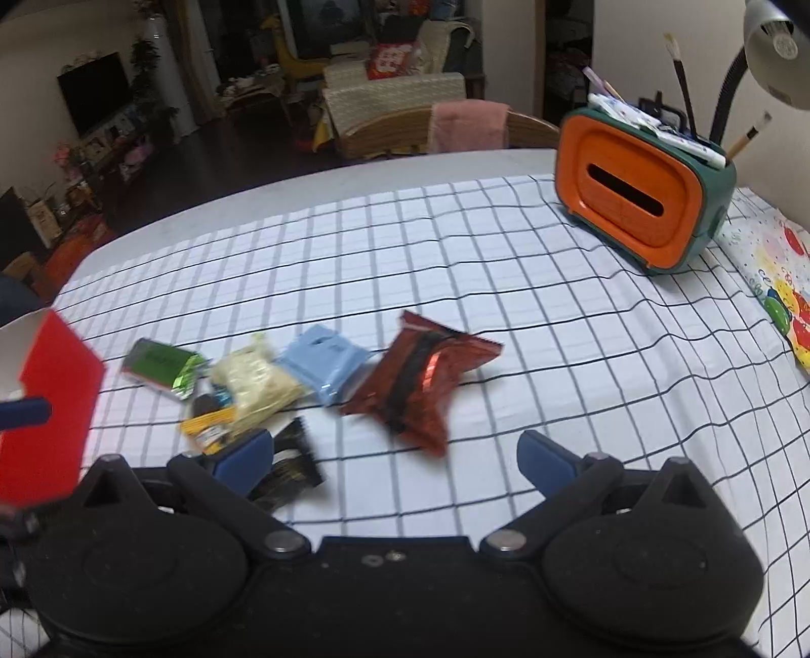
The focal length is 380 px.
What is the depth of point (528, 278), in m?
0.358
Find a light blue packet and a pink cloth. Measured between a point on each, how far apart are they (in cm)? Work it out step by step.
Light blue packet: at (322, 359), depth ≈ 30.0 cm
Pink cloth: at (471, 124), depth ≈ 63.4 cm
Gap across the image ≈ 48.5 cm
Depth gap = 63.4 - 30.0 = 33.4 cm
Total distance = sqrt(gap across the image^2 + depth gap^2) = sqrt(48.5^2 + 33.4^2) = 58.9 cm
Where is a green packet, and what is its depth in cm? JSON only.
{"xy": [170, 368], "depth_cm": 31.4}
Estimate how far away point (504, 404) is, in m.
0.279
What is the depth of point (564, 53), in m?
2.434
